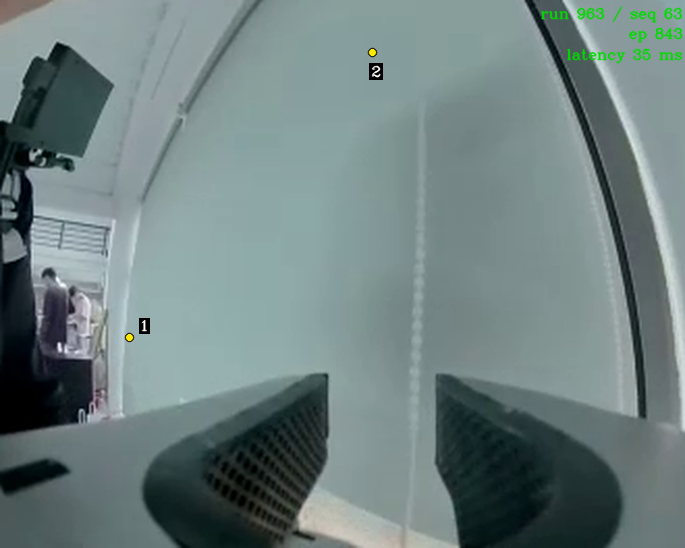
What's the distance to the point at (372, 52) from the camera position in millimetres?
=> about 478 mm
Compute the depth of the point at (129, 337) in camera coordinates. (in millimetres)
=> about 2436 mm
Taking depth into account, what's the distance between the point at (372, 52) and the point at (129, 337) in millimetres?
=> about 2845 mm
